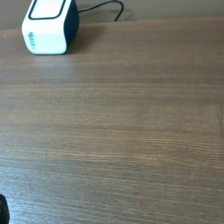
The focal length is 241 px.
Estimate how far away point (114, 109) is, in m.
0.35
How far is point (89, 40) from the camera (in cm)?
50.8
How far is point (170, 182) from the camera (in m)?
0.26
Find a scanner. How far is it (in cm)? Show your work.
Location: (49, 20)
Endpoints: (23, 21), (78, 21)
Span in the image = 78 − 23 = 55 px
True span ≈ 10.9 cm
Depth = focal length × true span ÷ span in the image = 241 × 10.9 ÷ 55 = 47.8 cm
